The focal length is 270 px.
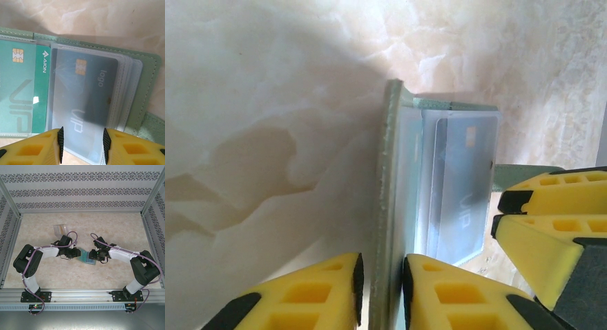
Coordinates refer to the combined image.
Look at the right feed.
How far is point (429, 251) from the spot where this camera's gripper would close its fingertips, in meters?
0.06

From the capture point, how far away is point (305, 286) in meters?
0.07

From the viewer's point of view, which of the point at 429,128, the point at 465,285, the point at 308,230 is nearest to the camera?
the point at 465,285

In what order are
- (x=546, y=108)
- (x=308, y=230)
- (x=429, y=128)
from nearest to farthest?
(x=308, y=230), (x=429, y=128), (x=546, y=108)

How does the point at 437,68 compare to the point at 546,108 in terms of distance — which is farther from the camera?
the point at 546,108

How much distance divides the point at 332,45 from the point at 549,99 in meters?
0.24

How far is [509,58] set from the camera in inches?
7.39

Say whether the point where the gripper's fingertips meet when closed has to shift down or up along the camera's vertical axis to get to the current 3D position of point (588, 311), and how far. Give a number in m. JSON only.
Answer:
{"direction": "down", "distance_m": 0.025}

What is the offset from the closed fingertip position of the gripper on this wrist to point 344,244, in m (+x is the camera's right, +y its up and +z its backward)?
(-0.017, 0.001, -0.022)

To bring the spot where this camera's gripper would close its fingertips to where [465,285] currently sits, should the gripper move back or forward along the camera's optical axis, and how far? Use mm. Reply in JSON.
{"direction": "back", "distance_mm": 25}

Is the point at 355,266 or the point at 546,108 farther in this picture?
the point at 546,108

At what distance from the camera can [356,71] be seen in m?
0.10

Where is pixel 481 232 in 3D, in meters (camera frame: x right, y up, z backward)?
(0.066, -0.043, -0.179)

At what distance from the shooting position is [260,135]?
0.08m

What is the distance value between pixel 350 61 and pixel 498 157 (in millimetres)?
148

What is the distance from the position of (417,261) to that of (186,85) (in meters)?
0.08

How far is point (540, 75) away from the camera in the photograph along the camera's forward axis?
23.3 cm

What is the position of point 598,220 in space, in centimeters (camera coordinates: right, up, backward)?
(9.2, -2.3, -11.4)

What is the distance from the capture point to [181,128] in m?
0.07

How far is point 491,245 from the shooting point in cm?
22.7

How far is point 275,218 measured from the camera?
9.2 cm

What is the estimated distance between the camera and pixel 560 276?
0.11 meters

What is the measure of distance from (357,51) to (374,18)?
0.02m

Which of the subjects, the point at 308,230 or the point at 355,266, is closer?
the point at 355,266

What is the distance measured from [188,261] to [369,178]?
6.9 cm

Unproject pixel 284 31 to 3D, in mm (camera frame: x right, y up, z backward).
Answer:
(-30, 42, -83)

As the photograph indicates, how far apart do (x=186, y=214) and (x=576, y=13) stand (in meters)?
0.36
